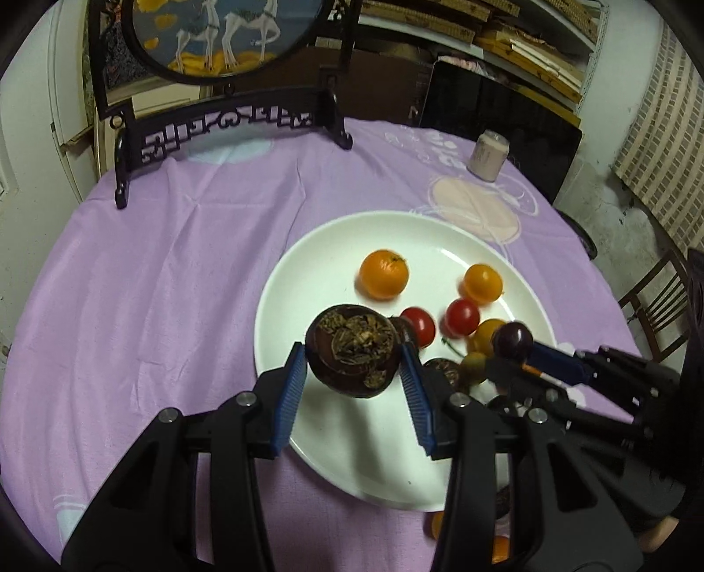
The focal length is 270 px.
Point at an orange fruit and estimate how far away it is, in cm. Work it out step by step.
Position in the image: (382, 271)
Opposite edges: (372, 298), (394, 252)
Span in pixels = √((394 − 372)² + (298 − 252)²) = 51 px
Physical span ≈ 4.0 cm
Depth = focal length × physical span / span in pixels = 270 × 4.0 / 51 = 21.2 cm
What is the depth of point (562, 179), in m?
1.165
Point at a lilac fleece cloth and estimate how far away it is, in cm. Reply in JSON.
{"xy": [137, 320], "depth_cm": 17.8}
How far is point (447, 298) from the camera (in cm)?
24.5
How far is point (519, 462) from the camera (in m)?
0.055
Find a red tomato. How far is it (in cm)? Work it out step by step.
Position in the image: (421, 320)
Opposite edges: (410, 307), (432, 342)
Span in pixels = √((432 − 410)² + (342 − 307)²) = 41 px
Physical span ≈ 3.1 cm
Depth = focal length × physical span / span in pixels = 270 × 3.1 / 41 = 20.4 cm
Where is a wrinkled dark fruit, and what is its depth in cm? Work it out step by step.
Position in the image: (353, 346)
Opposite edges: (308, 328), (396, 370)
Span in pixels = √((396 − 308)² + (370 − 328)²) = 98 px
Physical span ≈ 4.2 cm
Depth = focal length × physical span / span in pixels = 270 × 4.2 / 98 = 11.6 cm
